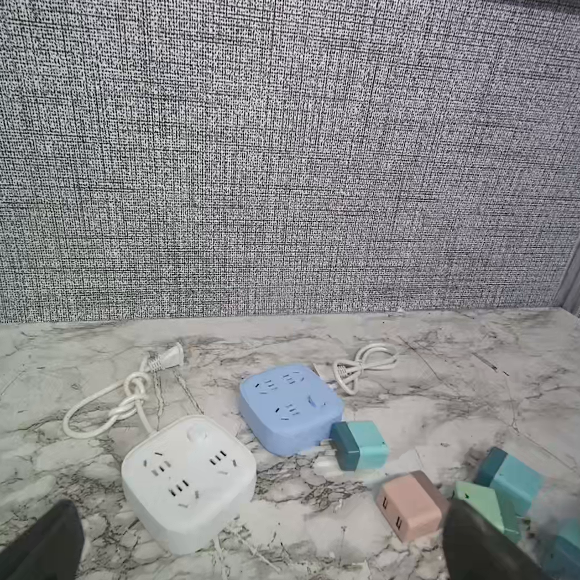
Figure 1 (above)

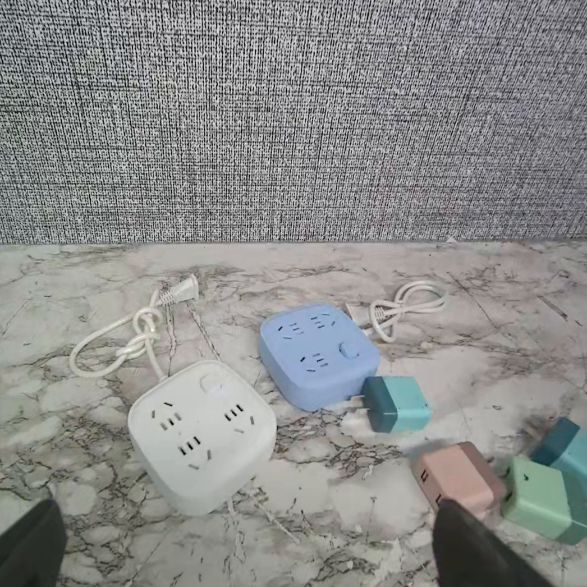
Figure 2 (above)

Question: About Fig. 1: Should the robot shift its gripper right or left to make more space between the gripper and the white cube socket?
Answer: right

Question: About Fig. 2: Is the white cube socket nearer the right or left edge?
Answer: left

